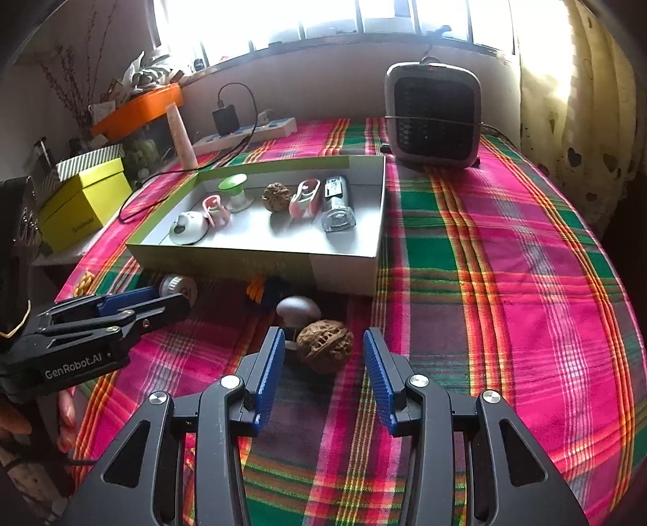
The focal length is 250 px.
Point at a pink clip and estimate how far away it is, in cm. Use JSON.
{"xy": [216, 214], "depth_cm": 24.0}
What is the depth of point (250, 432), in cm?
6.4
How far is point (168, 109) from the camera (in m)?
0.329
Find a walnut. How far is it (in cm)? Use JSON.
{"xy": [324, 342], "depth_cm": 11.9}
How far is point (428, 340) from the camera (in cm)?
13.2
